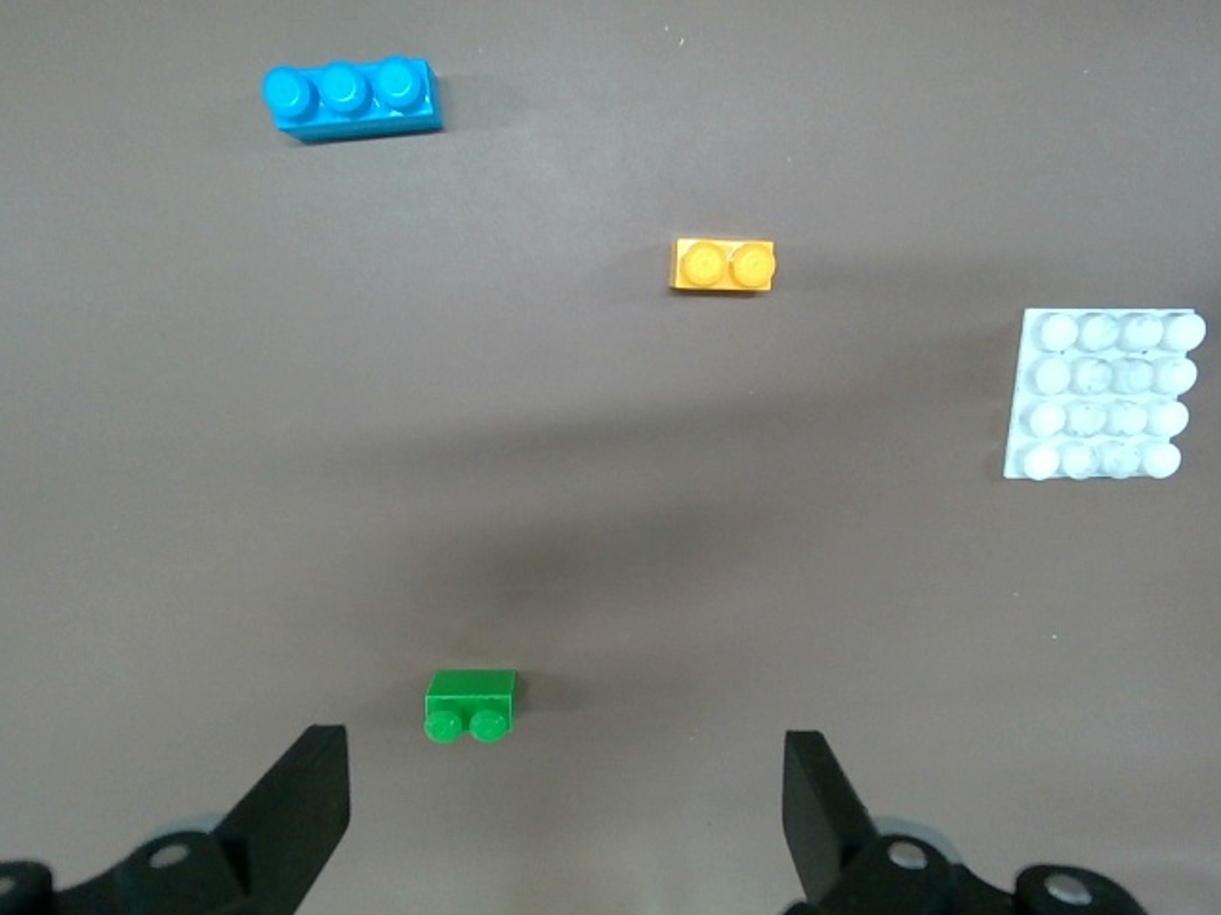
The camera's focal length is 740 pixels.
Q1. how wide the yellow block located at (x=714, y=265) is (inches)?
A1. Something like 1.2 inches.

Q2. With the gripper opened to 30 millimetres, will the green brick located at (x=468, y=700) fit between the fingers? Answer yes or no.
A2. No.

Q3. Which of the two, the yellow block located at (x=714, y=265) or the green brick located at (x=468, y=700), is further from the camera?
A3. The farther one is the green brick.

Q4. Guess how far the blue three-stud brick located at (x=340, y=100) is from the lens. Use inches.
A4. 16.4 inches, roughly.

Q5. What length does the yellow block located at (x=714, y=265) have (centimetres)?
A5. It's 6.4 centimetres long.

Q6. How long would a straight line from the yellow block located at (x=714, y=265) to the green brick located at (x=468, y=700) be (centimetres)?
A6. I'd say 35.3 centimetres.

